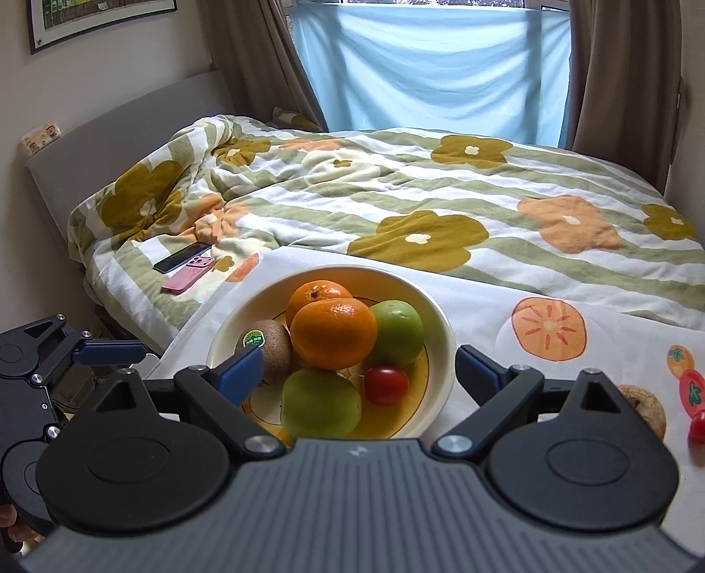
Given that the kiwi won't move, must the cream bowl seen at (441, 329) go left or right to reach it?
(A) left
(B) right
(A)
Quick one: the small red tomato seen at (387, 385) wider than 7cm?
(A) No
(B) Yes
(A)
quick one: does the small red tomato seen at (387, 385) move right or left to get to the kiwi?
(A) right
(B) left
(B)
